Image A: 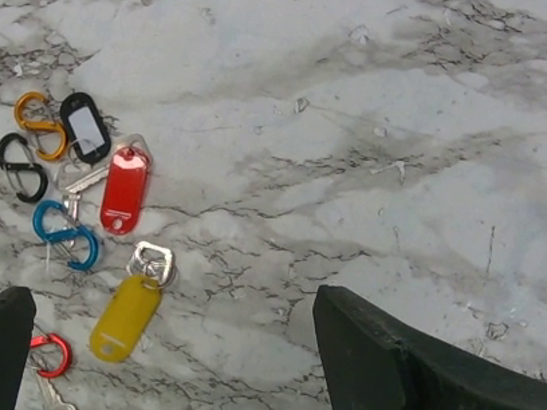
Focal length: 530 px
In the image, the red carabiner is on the left.
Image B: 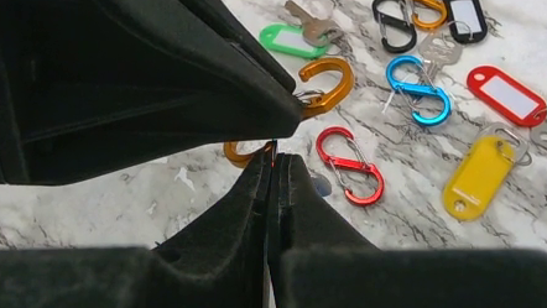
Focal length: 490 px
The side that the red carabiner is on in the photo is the right.
